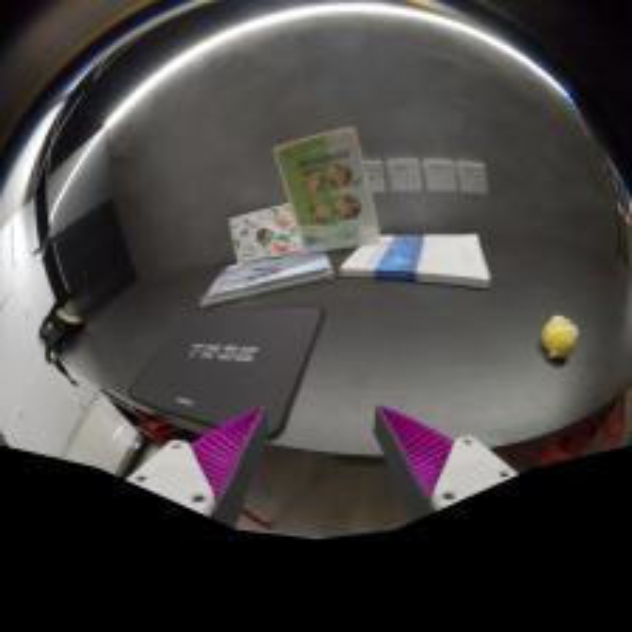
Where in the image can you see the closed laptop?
(x=213, y=362)
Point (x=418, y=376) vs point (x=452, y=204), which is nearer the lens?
point (x=418, y=376)
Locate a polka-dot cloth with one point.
polka-dot cloth not visible
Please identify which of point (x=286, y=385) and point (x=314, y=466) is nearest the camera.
point (x=286, y=385)
